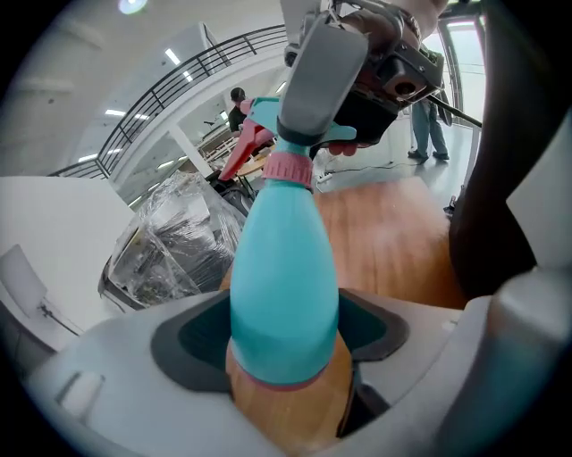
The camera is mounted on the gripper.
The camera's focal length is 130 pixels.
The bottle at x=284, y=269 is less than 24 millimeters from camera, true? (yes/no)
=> no
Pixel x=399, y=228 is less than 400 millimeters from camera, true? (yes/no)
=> yes
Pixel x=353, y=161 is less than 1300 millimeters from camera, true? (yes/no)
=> no
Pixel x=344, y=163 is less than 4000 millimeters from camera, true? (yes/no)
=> yes
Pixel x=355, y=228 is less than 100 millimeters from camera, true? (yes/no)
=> no
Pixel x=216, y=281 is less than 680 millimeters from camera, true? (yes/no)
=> yes
